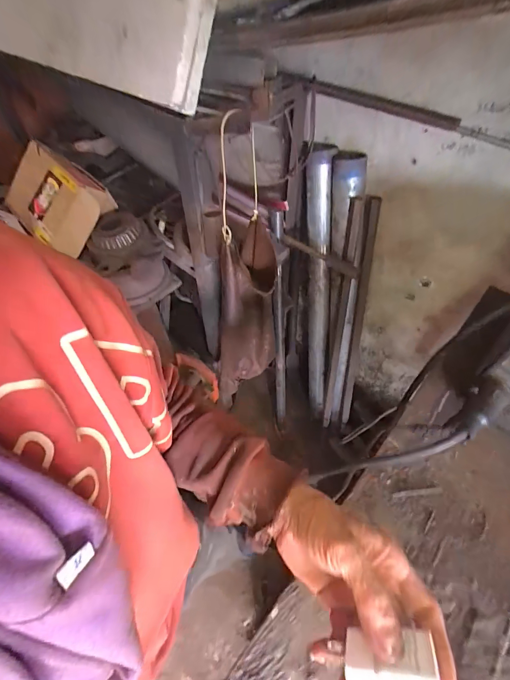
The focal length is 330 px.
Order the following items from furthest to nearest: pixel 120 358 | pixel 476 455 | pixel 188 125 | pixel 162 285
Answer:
pixel 162 285 > pixel 188 125 > pixel 476 455 > pixel 120 358

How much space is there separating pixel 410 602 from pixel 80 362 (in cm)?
30.0

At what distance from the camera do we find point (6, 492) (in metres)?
0.14

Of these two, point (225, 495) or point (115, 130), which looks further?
point (115, 130)

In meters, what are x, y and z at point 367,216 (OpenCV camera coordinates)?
(0.302, -0.333, 0.883)

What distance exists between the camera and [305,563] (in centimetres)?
29.7

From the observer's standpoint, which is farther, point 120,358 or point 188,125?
point 188,125

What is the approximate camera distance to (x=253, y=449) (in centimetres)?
32.8

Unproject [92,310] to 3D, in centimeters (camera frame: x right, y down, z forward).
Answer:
(-9.7, -1.8, 19.7)

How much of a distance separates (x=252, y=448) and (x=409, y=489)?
0.32 m

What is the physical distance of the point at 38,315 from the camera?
16.6 cm

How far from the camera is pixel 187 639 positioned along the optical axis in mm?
1036

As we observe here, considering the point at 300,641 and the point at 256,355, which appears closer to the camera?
the point at 300,641

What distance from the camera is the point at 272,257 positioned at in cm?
79.6

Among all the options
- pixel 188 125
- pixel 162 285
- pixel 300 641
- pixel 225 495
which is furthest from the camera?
pixel 162 285

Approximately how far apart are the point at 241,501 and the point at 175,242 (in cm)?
77.0

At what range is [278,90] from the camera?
2.240ft

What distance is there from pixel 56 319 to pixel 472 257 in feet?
3.04

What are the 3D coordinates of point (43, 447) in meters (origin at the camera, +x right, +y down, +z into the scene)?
(-0.113, 0.058, 0.176)

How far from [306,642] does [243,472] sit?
10.09 inches

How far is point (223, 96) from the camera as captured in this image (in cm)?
69.3

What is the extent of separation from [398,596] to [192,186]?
737mm

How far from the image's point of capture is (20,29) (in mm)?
691
